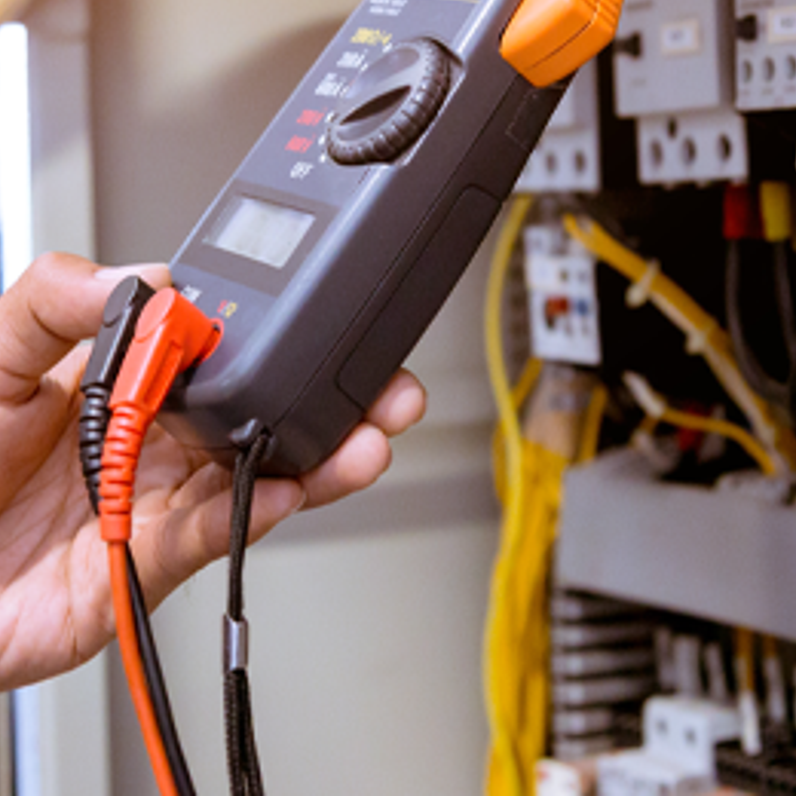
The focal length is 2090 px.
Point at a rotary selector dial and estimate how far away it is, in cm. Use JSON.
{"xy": [393, 102], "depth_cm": 45.4}
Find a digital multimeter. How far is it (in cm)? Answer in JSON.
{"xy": [371, 188], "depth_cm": 44.4}
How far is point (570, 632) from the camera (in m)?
0.702
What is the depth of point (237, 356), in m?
0.434
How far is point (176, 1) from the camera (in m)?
0.701
